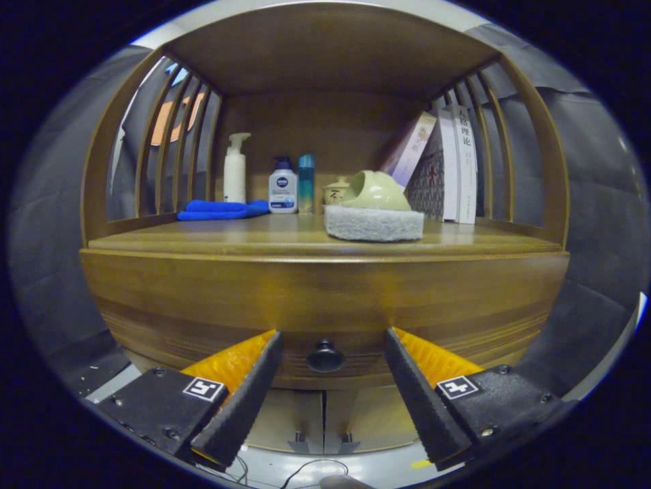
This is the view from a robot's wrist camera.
The distance of the dark round knob at (325, 356) from the grey sponge at (373, 223) is about 109 mm.
Of the dark round knob at (325, 356) and the white pump bottle at (234, 170), the camera is closer to the dark round knob.
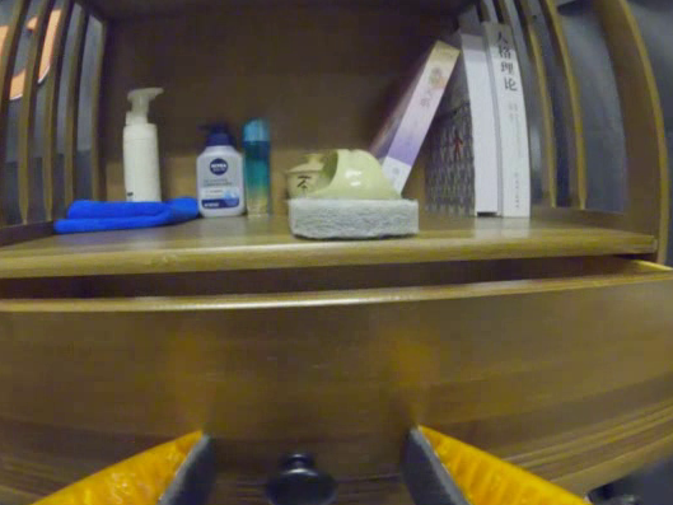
The distance of the spot at (303, 411) from the spot at (242, 242) is about 129 mm.
Of the knob at (302, 484) and the spot at (213, 75), the camera is closer to the knob at (302, 484).
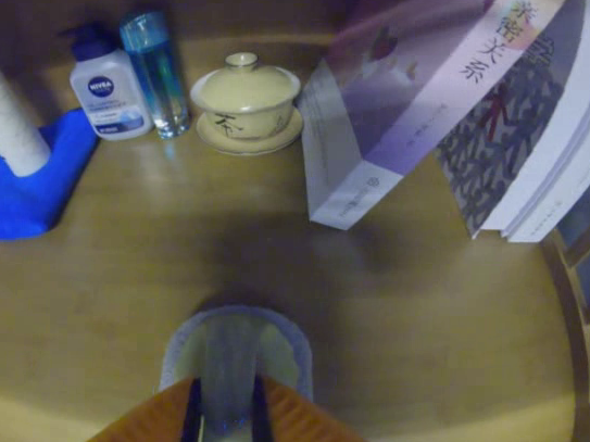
The distance of the wooden countertop at (93, 303) from the blue cloth at (17, 189) is about 148 mm.
Of the wooden countertop at (93, 303) and the saucer at (249, 147), the camera is closer to the wooden countertop.
